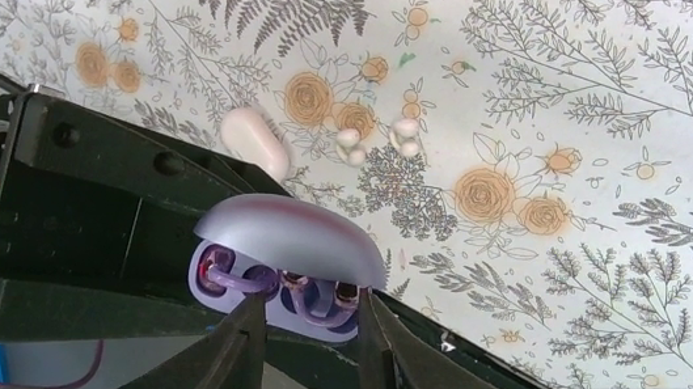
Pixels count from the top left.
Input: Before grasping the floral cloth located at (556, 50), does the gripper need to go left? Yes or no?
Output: No.
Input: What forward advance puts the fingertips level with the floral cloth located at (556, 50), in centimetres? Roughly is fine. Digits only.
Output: 21
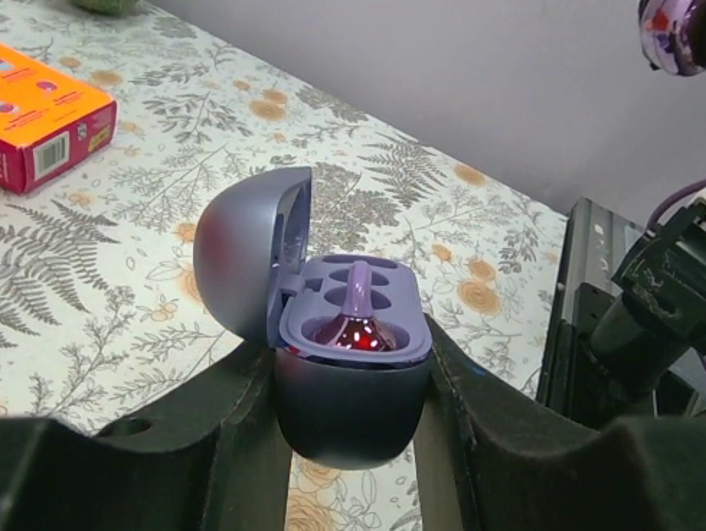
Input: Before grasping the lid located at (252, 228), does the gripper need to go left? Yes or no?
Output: Yes.
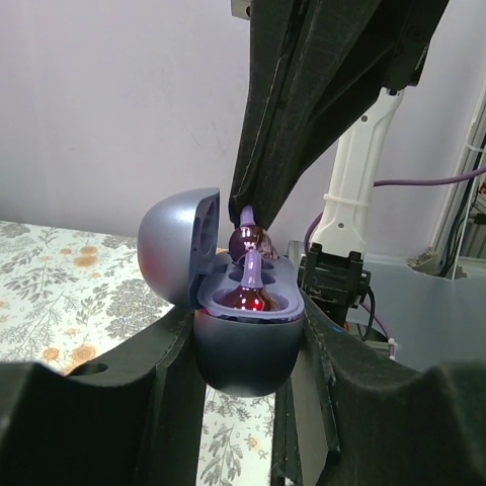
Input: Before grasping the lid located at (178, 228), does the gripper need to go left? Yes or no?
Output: Yes.
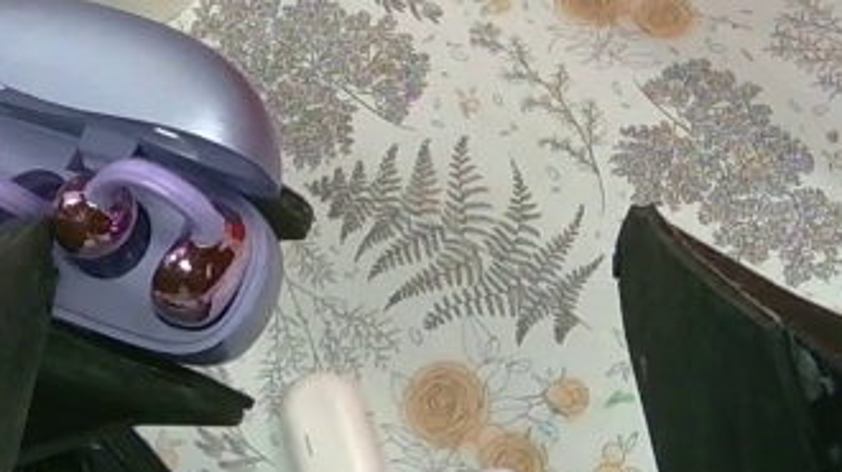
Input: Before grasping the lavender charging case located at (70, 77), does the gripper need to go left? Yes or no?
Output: Yes.
